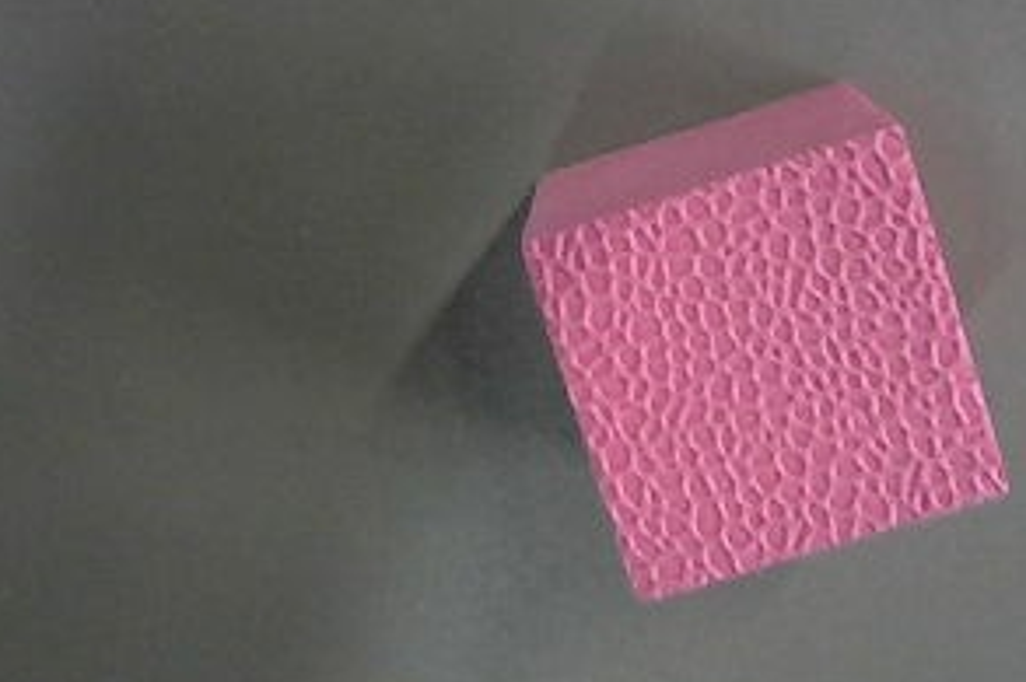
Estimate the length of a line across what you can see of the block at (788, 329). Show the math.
True size ≈ 5.9 cm
Opposite edges: (571, 397), (949, 280)
Size in the image = √((949 − 571)² + (397 − 280)²) = 396 px
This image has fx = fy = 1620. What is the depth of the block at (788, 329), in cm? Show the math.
Depth = focal length × true size ÷ size in the image = 1620 × 5.9 ÷ 396 = 24.1 cm
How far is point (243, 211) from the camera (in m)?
0.304
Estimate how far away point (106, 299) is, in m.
0.306
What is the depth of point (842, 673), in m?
0.314
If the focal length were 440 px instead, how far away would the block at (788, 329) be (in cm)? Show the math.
Depth = focal length × true size ÷ size in the image = 440 × 5.9 ÷ 396 = 6.6 cm
